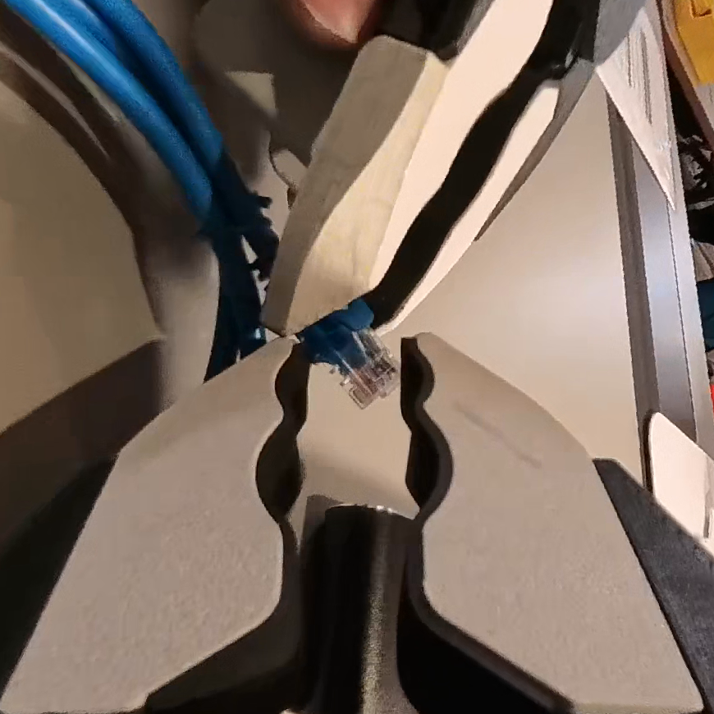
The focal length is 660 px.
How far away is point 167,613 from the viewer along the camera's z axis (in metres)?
0.071

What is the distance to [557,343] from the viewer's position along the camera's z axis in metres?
0.329

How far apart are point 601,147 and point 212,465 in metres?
0.445

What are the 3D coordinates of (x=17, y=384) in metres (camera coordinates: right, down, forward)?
(-0.064, 0.006, 0.126)

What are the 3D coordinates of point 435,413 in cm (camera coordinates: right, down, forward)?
(1.2, 0.9, 10.3)

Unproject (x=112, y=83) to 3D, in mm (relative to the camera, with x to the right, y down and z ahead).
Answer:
(-44, -48, 122)

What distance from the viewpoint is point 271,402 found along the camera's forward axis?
10.6 cm

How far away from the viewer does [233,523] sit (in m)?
0.083

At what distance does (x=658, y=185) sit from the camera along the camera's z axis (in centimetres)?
56.9

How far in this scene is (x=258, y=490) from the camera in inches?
3.57

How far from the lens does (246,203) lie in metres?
0.142

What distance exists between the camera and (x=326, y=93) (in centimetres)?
12.6

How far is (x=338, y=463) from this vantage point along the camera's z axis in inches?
7.40
